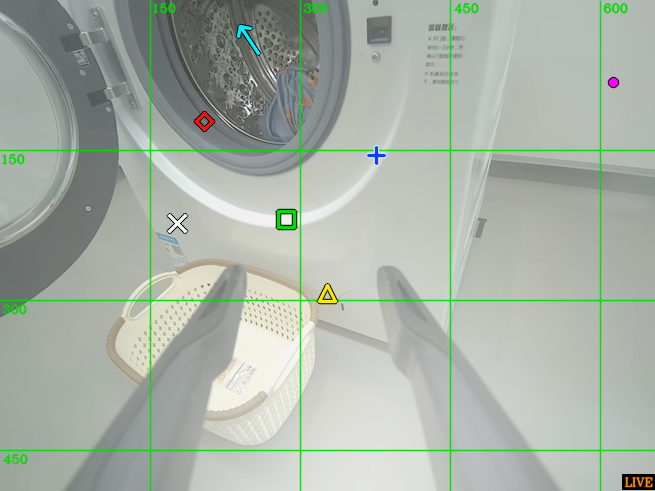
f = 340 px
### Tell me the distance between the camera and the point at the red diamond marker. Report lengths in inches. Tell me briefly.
Around 20.8 inches.

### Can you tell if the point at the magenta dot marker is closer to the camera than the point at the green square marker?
No

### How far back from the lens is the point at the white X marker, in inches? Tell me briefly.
Roughly 24.3 inches from the viewpoint.

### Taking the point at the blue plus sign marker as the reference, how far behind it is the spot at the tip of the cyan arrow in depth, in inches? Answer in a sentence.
My estimate is 13.7 inches.

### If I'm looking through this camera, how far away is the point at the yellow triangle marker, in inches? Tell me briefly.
Approximately 21.6 inches.

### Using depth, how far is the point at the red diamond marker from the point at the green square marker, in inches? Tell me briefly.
Around 8.2 inches.

